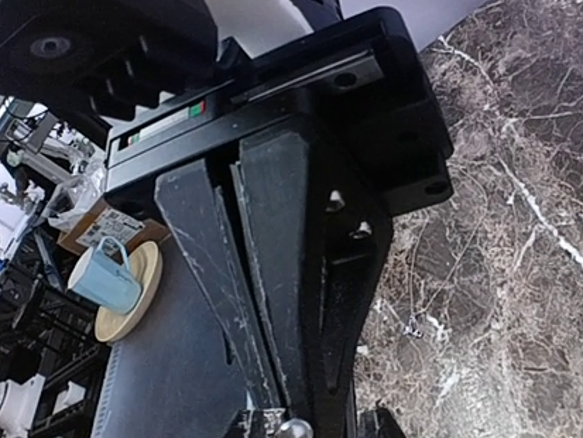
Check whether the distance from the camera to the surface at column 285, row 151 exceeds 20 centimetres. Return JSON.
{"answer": false}
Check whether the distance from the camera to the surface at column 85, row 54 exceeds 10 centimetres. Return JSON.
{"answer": false}
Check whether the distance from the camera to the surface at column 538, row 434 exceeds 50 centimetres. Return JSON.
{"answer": false}
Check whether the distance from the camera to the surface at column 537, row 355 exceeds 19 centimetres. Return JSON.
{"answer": true}
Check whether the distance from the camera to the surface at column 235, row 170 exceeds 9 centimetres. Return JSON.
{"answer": true}
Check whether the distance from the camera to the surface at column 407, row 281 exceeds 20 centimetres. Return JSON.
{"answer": true}
